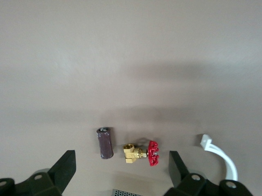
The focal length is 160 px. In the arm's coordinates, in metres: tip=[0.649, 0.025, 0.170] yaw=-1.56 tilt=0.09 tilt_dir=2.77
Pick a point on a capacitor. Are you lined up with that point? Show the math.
Capacitor: at (105, 143)
Spot straight below the gripper: (130, 114)
Gap right in the image ≈ -0.053 m
Gap up in the image ≈ -0.055 m
Image right, in the arm's axes = (cos(yaw), sin(yaw)) = (cos(-1.56), sin(-1.56)) = (0.011, -1.000)
Image up, in the arm's axes = (-sin(yaw), cos(yaw)) = (1.000, 0.011)
Move = gap right * image right + gap up * image up = -0.053 * (0.011, -1.000) + (-0.055) * (1.000, 0.011) = (-0.056, 0.052) m
Goal = tip + move = (0.649, 0.025) + (-0.056, 0.052) = (0.593, 0.077) m
Length of the move = sqrt((-0.056)^2 + 0.052^2) = 0.076 m
Lined up (within 0.02 m)? 0.076 >= 0.02, so no
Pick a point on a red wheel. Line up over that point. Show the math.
Red wheel: at (153, 153)
Spot straight below the gripper: (130, 114)
Gap right in the image ≈ 0.045 m
Gap up in the image ≈ -0.072 m
Image right, in the arm's axes = (cos(yaw), sin(yaw)) = (cos(-1.56), sin(-1.56)) = (0.011, -1.000)
Image up, in the arm's axes = (-sin(yaw), cos(yaw)) = (1.000, 0.011)
Move = gap right * image right + gap up * image up = 0.045 * (0.011, -1.000) + (-0.072) * (1.000, 0.011) = (-0.072, -0.046) m
Goal = tip + move = (0.649, 0.025) + (-0.072, -0.046) = (0.577, -0.021) m
Length of the move = sqrt((-0.072)^2 + (-0.046)^2) = 0.085 m
Already lined up (within 0.02 m)? 0.085 >= 0.02, so no
